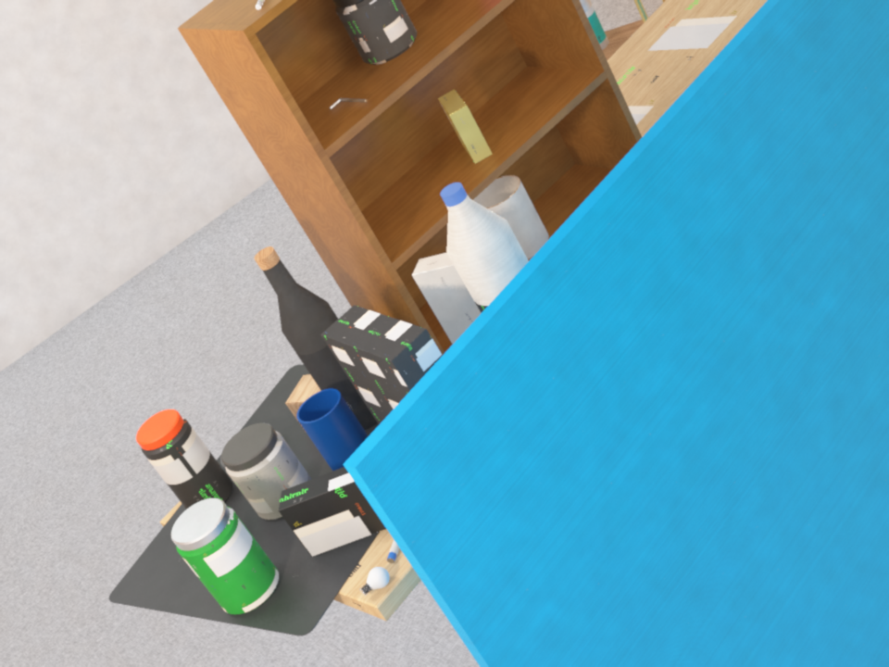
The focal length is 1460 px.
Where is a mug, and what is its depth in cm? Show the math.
Position in the image: (331, 426)
Opposite edges: (312, 441), (353, 414)
Size in the image = sqrt((353 - 312)^2 + (441 - 414)^2) = 49 px
True size ≈ 6.6 cm
Distance = focal length * true size / size in the image = 1460 * 6.6 / 49 = 196.7 cm
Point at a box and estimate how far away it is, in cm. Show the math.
Position in the image: (465, 126)
Opposite edges: (447, 92), (482, 159)
Size in the image = sqrt((482 - 447)^2 + (159 - 92)^2) = 76 px
True size ≈ 11.0 cm
Distance = focal length * true size / size in the image = 1460 * 11.0 / 76 = 211.3 cm
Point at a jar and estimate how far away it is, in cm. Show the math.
Position in the image: (262, 467)
Opposite edges: (240, 489), (291, 451)
Size in the image = sqrt((291 - 240)^2 + (489 - 451)^2) = 64 px
True size ≈ 8.6 cm
Distance = focal length * true size / size in the image = 1460 * 8.6 / 64 = 196.2 cm
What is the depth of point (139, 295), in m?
5.223
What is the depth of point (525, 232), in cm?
221.4
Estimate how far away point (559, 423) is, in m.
1.671
